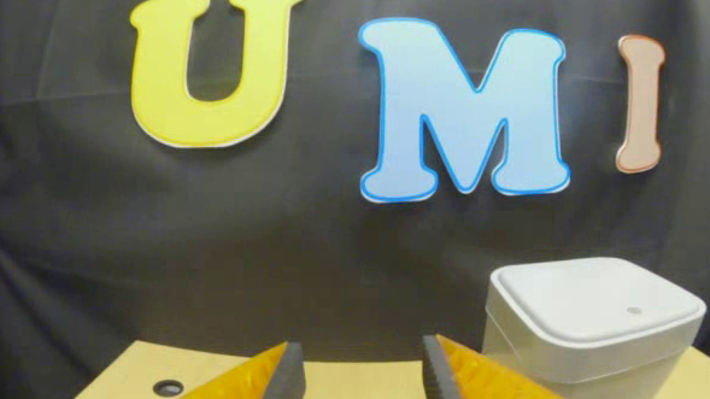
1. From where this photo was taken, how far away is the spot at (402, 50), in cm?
60.6 cm
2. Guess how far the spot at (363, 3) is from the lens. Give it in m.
0.606 m
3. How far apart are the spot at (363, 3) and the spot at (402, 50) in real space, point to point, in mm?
128 mm
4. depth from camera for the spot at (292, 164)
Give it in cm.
63.8 cm
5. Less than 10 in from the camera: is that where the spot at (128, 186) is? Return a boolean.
false
